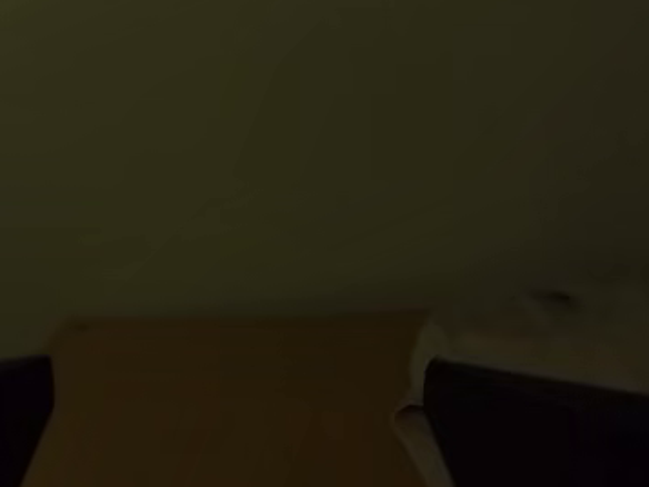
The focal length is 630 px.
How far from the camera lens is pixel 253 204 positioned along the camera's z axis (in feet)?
1.915

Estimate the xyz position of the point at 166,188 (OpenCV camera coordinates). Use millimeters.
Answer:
(-148, -52, 576)

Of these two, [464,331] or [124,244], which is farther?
[124,244]

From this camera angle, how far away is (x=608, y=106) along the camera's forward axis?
0.574 meters

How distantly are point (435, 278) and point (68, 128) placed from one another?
0.383m

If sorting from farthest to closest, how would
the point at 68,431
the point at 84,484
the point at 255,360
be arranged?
the point at 255,360 → the point at 68,431 → the point at 84,484

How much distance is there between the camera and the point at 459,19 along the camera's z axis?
54.7 centimetres

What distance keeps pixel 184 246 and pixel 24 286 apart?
7.02 inches

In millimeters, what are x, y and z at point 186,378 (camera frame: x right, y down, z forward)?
(-102, 103, 458)

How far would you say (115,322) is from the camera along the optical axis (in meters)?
0.570

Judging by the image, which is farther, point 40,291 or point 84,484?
point 40,291

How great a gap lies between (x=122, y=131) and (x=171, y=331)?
19.2 cm

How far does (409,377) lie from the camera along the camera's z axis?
445mm

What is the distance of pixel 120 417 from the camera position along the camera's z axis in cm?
39.5

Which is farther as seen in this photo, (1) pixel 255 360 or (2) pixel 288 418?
(1) pixel 255 360

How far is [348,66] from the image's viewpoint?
0.554m

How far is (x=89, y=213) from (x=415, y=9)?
36.4 cm

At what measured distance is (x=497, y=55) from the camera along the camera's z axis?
55.8 centimetres

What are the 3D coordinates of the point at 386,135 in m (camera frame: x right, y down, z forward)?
(0.058, -0.099, 0.573)

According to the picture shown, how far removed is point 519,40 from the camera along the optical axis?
1.818 feet

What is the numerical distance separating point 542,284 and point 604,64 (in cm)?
22.9

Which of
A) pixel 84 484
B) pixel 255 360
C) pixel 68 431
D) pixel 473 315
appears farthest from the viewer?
pixel 473 315

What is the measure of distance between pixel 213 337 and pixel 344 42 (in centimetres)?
28.7
